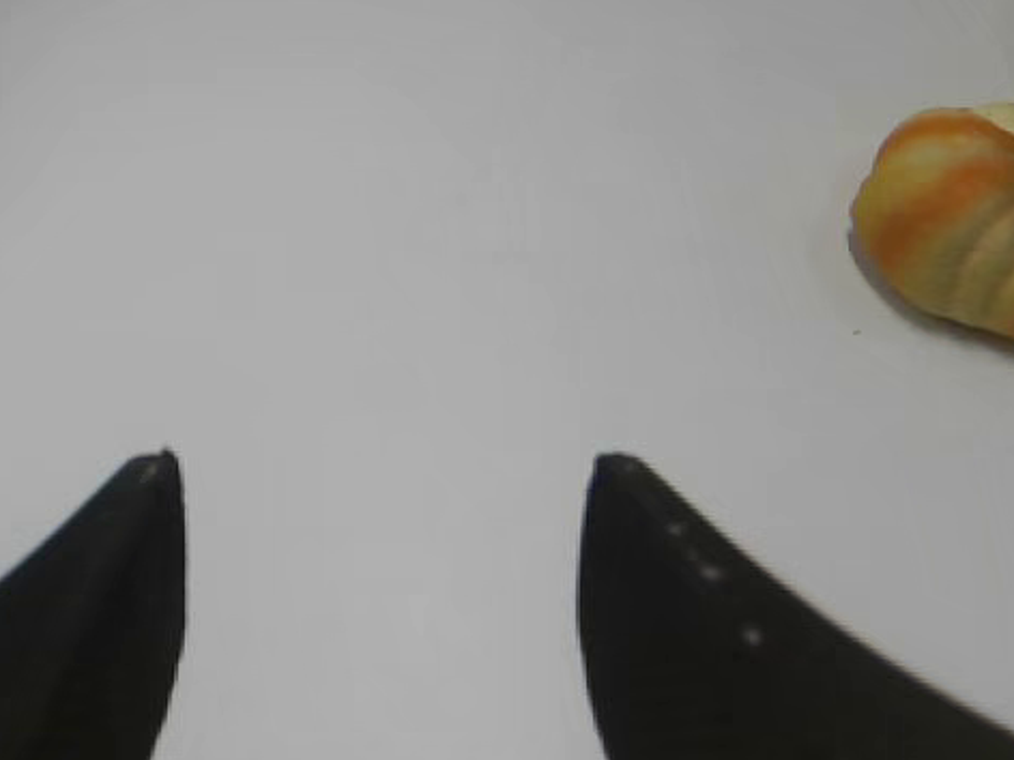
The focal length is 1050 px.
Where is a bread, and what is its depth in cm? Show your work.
Pixel: (963, 222)
Edge pixels: (946, 108), (946, 320)
Size in the image = 320 − 108 = 212 px
Real size ≈ 7.0 cm
Depth = focal length × real size ÷ size in the image = 1050 × 7.0 ÷ 212 = 34.7 cm
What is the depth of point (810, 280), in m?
0.378
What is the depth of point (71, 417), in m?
0.383
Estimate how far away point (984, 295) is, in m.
0.335
